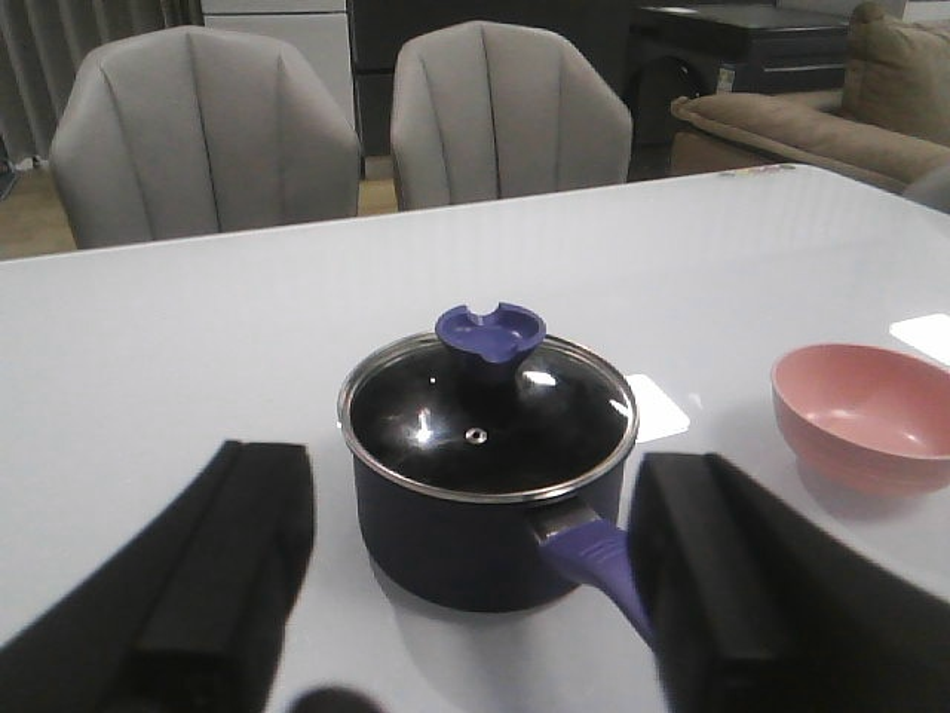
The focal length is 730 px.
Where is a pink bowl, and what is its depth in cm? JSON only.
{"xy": [863, 412], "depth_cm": 53.4}
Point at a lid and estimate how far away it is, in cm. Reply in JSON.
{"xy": [450, 422], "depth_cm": 39.3}
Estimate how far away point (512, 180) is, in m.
1.431
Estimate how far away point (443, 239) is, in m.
0.864
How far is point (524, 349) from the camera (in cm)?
38.5
